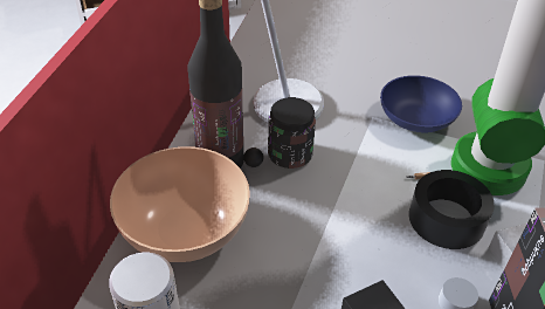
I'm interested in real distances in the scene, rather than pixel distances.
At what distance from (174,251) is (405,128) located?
0.453 metres

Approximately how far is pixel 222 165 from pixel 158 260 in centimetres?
22.1

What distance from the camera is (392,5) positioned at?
4.331ft

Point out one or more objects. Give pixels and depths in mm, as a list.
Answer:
- cylinder [457, 297]: 773 mm
- bowl [180, 203]: 903 mm

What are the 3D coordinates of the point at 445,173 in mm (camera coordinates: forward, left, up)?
(897, -252, -28)

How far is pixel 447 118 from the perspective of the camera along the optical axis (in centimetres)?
103.7

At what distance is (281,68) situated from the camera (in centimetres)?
101.1

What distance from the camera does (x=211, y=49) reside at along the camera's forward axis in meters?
0.804

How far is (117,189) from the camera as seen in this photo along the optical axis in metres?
0.836

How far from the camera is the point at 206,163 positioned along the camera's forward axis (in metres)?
0.898

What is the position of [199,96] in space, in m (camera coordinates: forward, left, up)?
(0.845, 0.103, 0.081)

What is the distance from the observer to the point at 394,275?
0.825m

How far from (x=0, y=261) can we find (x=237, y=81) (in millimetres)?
409

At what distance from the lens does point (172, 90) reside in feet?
4.277
